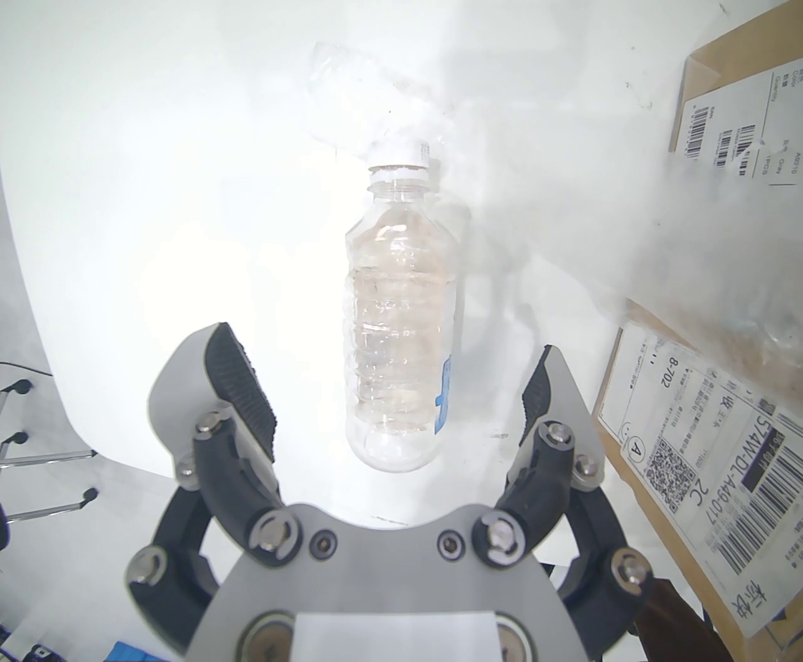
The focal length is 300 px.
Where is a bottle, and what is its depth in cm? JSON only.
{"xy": [403, 256], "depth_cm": 13.6}
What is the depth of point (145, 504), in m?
1.321
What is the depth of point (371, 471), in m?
0.269
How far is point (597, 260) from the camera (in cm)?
17.8
